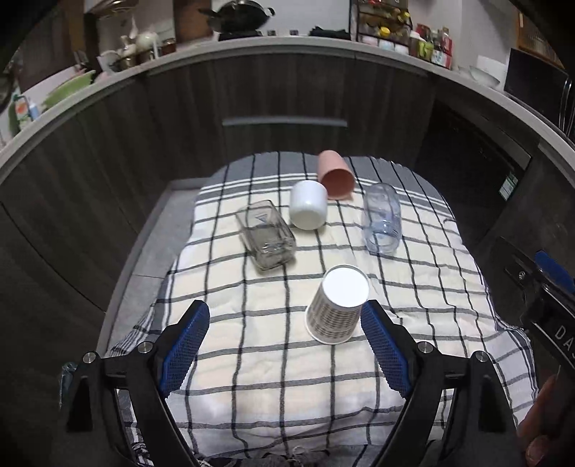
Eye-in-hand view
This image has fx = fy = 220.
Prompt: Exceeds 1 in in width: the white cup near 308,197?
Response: Yes.

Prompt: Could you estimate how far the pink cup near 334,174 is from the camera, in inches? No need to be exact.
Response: 16 in.

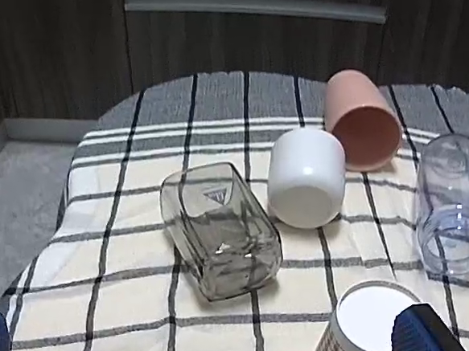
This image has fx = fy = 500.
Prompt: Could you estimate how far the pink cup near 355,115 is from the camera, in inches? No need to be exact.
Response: 18 in.

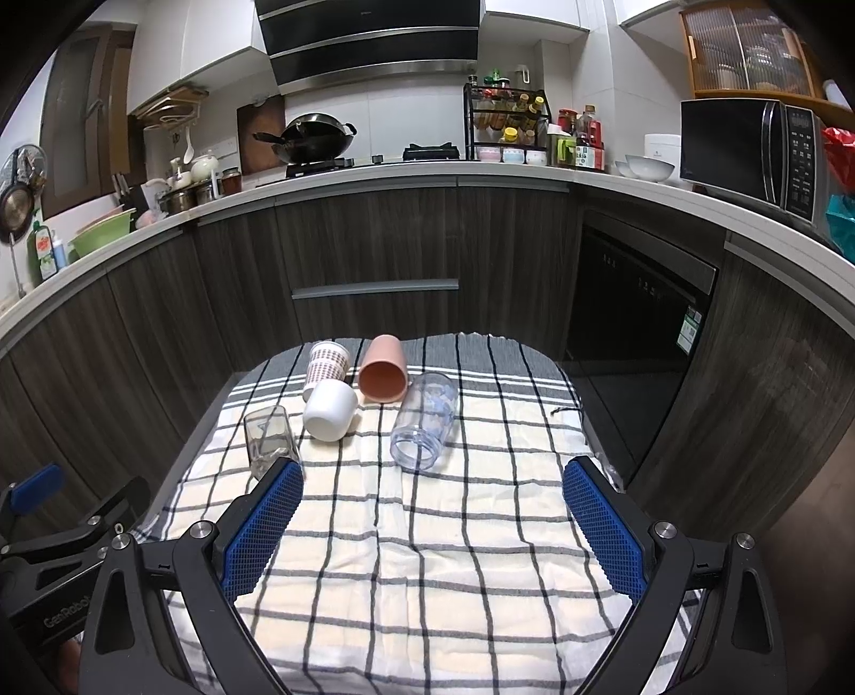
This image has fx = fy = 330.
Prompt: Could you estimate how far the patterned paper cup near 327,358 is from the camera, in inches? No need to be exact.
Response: 19 in.

